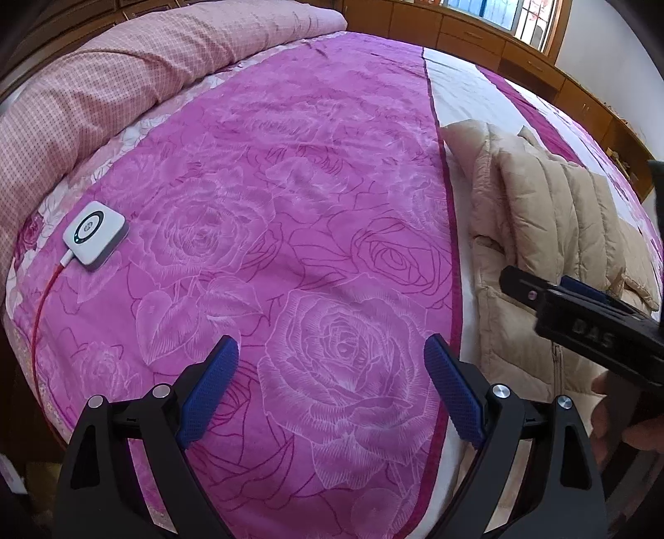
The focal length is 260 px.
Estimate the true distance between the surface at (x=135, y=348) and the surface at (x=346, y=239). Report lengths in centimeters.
Roughly 16.8 cm.
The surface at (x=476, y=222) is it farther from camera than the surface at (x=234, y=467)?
Yep.
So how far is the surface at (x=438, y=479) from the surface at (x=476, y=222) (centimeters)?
Roughly 19.0 cm.
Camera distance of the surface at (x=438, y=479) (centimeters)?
Roughly 9.9 cm.
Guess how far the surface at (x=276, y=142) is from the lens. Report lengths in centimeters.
Roughly 25.8 cm.
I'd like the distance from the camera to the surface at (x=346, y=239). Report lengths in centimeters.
Roughly 19.0 cm.
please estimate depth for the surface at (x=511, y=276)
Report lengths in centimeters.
Roughly 12.9 cm.
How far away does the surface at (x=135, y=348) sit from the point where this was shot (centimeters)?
Roughly 12.3 cm.
